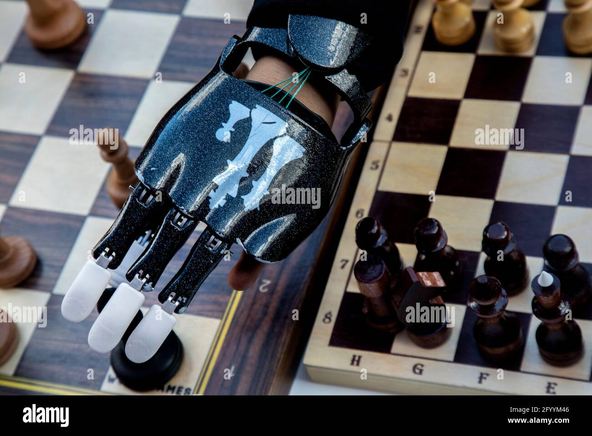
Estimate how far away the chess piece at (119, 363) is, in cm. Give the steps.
Edges: (97, 303), (181, 365)
Physical size ~ 6.1 cm
Size in pixels = sqrt((181 - 97)**2 + (365 - 303)**2) = 104 px
Focal length ~ 1300 px
Distance from the camera = focal length * physical size / size in pixels = 1300 * 6.1 / 104 = 76.2 cm
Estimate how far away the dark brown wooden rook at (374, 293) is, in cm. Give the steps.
Edges: (367, 255), (386, 331)
Physical size ~ 4.4 cm
Size in pixels = sqrt((386 - 367)**2 + (331 - 255)**2) = 78 px
Distance from the camera = focal length * physical size / size in pixels = 1300 * 4.4 / 78 = 73.3 cm
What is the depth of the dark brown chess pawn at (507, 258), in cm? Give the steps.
Edges: (498, 221), (510, 295)
Physical size ~ 4.3 cm
Size in pixels = sqrt((510 - 498)**2 + (295 - 221)**2) = 75 px
Distance from the camera = focal length * physical size / size in pixels = 1300 * 4.3 / 75 = 74.5 cm
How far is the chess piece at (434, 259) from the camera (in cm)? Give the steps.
Edges: (416, 224), (452, 289)
Physical size ~ 4.3 cm
Size in pixels = sqrt((452 - 416)**2 + (289 - 224)**2) = 74 px
Distance from the camera = focal length * physical size / size in pixels = 1300 * 4.3 / 74 = 75.5 cm
